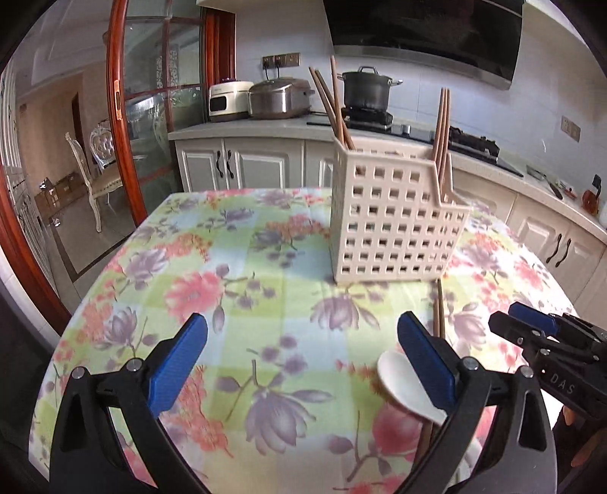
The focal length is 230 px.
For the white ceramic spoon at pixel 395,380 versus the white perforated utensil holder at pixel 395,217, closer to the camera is the white ceramic spoon.
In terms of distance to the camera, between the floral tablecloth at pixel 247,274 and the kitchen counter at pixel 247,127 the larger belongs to the kitchen counter.
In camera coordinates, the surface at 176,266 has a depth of 28.7 cm.
